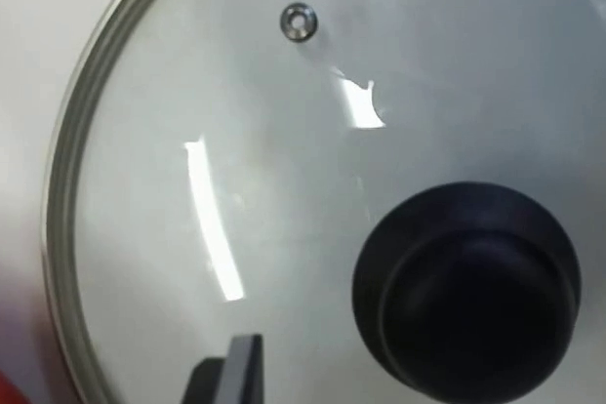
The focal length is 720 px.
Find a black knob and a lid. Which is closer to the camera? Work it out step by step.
Black knob: pixel (465, 282), depth ~ 17.0 cm
Lid: pixel (474, 155), depth ~ 21.5 cm
Depths: 17.0 < 21.5
Answer: black knob
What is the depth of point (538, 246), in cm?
17.5
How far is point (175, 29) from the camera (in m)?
0.210
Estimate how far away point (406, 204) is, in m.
0.190
